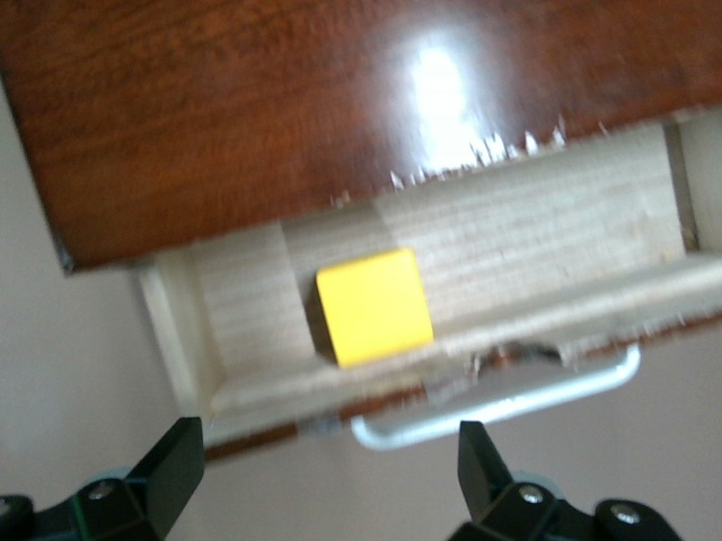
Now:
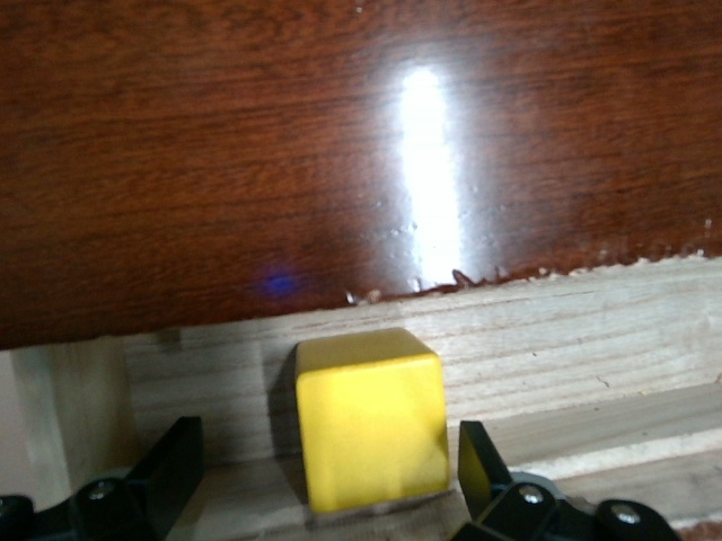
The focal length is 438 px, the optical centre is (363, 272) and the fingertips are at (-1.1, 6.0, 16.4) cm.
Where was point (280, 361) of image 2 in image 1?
[309, 284]
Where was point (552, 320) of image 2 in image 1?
[512, 229]
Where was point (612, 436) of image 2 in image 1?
[561, 301]
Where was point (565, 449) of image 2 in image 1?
[522, 310]
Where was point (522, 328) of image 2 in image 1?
[490, 237]
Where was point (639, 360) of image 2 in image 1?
[590, 250]
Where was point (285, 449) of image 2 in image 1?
[322, 344]
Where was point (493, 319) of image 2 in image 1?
[465, 232]
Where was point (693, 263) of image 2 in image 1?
[628, 161]
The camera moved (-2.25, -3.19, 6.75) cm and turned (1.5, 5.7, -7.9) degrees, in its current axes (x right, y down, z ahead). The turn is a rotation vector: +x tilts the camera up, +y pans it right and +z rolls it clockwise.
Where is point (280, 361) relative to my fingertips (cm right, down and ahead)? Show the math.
Match in image 1: (309, 284)
Lens distortion: small
Without the rotation = (309, 284) rotated by (-1.5, -5.7, 7.9) degrees = (262, 285)
Shift in y = 285 - 361 = -76 px
Pixels from centre = 285 - 272 = 13 px
Depth = (focal length * move down - pixels from centre * move ahead) / shift = (438 * (-3.19) - 13 * 6.75) / (-76) = (-1397.22 - 87.75) / (-76) = -1484.97 / (-76) = 19.5 cm
Right of the camera = (x - centre x) * depth / focal length = (280 - 363) * 19.5 / 438 = -3.7 cm
Down from the camera = (y - centre y) * depth / focal length = (361 - 272) * 19.5 / 438 = 4.0 cm
Offset = (right, down, depth) - fingertips = (-3.7, 4.0, 19.5) - (-1.1, 6.0, 16.4) = (-2.6, -2.0, 3.1) cm
Would closing now pinch that exact spot? no
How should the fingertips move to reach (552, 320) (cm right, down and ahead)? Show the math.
Match in image 1: (512, 229)
Lens distortion: small
Without the rotation = (512, 229) rotated by (-1.5, -5.7, 7.9) degrees = (468, 259)
Shift in x = 468 - 552 = -84 px
Pixels from centre = 468 - 363 = 105 px
Depth = (focal length * move right - pixels from centre * move ahead) / shift = (438 * (-2.25) - 105 * 6.75) / (-84) = (-985.5 - 708.75) / (-84) = -1694.25 / (-84) = 20.2 cm
Right of the camera = (x - centre x) * depth / focal length = (552 - 363) * 20.2 / 438 = 8.7 cm
Down from the camera = (y - centre y) * depth / focal length = (320 - 272) * 20.2 / 438 = 2.2 cm
Offset = (right, down, depth) - fingertips = (8.7, 2.2, 20.2) - (-1.1, 6.0, 16.4) = (9.8, -3.8, 3.8) cm
Would closing now pinch that exact spot? no
